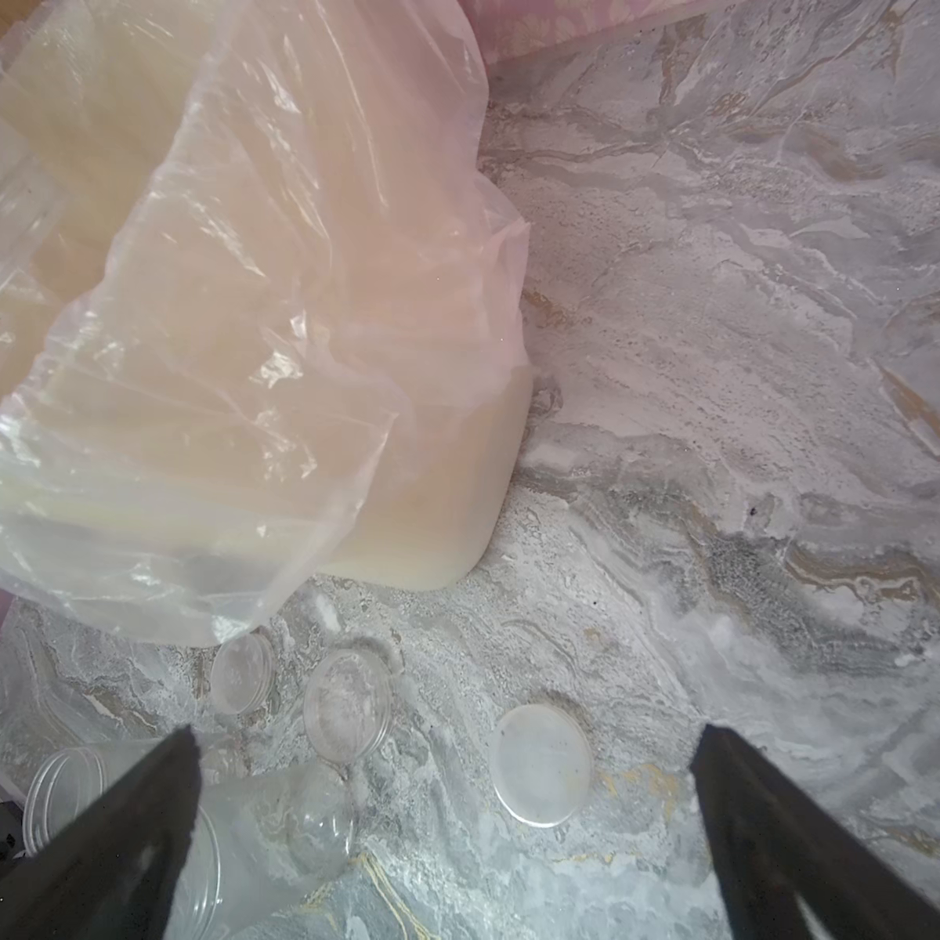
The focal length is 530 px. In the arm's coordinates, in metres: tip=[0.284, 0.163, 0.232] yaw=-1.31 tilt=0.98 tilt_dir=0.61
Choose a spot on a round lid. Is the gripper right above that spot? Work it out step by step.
Round lid: at (538, 752)
Where the gripper would land: (641, 738)
Offset right in the picture ≈ -0.056 m
Offset up in the picture ≈ -0.007 m
Picture right, in the arm's axes = (cos(yaw), sin(yaw)) = (cos(-1.31), sin(-1.31)) = (0.258, -0.966)
Picture up, in the arm's axes = (-sin(yaw), cos(yaw)) = (0.966, 0.258)
Move = offset right × picture right + offset up × picture up = -0.056 × (0.258, -0.966) + (-0.007) × (0.966, 0.258) = (-0.021, 0.052) m
Goal = tip + move = (0.284, 0.163) + (-0.021, 0.052) = (0.263, 0.215) m
Length of the move = √((-0.021)² + 0.052²) = 0.056 m
Lined up (within 0.02 m)? 0.056 ≥ 0.02, so no
